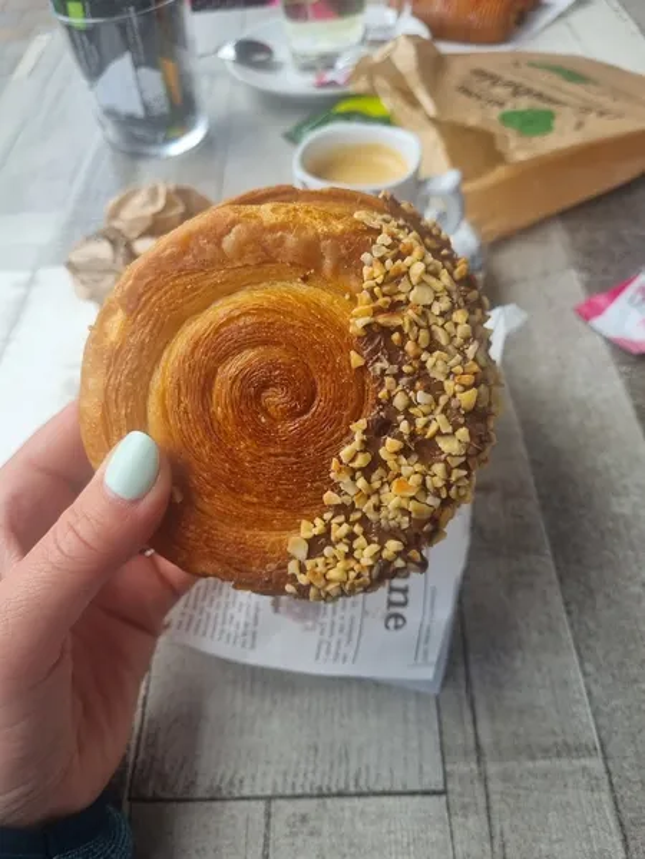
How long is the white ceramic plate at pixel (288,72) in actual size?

0.131m

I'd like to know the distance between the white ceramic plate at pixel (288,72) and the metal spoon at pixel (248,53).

0.033m

